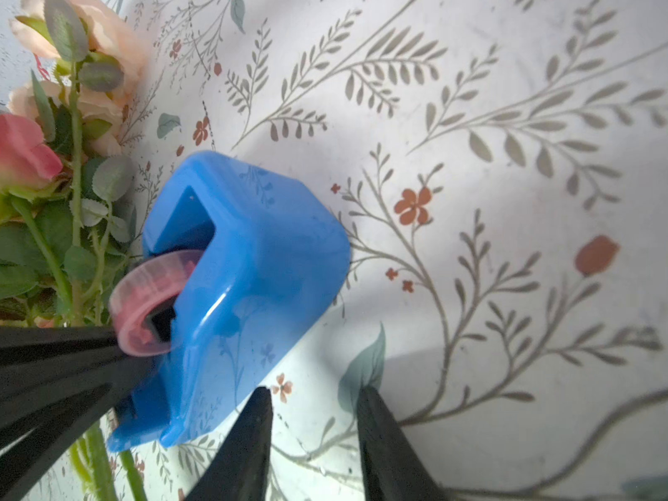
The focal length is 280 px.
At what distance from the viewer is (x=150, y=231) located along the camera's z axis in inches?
3.62

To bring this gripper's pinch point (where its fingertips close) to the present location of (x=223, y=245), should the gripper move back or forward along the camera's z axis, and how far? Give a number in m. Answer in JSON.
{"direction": "back", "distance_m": 0.022}

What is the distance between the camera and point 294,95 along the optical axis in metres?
0.13

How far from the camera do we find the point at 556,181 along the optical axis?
8.1cm

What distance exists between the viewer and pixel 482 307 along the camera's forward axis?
87 millimetres

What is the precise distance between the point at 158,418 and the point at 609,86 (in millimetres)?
176

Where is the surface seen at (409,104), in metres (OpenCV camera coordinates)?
(0.027, -0.050, 0.104)

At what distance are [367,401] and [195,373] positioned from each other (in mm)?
55

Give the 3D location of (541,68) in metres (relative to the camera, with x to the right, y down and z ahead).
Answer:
(0.060, -0.049, 0.085)

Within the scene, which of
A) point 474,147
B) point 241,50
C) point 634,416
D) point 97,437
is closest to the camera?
point 634,416

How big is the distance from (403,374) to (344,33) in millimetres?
131

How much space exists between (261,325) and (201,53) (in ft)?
0.60

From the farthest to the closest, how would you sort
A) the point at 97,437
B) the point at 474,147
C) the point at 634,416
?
1. the point at 97,437
2. the point at 474,147
3. the point at 634,416

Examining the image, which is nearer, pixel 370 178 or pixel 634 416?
pixel 634 416

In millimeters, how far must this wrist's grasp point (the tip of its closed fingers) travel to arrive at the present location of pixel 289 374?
27

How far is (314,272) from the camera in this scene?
0.09 m

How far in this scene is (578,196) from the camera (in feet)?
0.26

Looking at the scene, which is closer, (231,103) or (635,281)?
(635,281)

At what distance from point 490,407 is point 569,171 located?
65 millimetres

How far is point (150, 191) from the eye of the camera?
0.641 ft

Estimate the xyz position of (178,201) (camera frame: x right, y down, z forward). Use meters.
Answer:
(-0.049, -0.015, 0.085)

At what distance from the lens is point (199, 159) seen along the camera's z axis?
0.273ft

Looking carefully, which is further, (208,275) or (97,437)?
(97,437)

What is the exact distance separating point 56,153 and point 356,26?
0.736 ft

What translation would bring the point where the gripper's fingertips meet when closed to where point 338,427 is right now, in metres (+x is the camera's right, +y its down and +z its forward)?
(0.007, 0.013, 0.010)

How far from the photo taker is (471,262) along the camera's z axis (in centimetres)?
8.9

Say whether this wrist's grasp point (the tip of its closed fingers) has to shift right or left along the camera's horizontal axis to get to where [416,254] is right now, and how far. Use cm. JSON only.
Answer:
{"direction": "right", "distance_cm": 3.4}
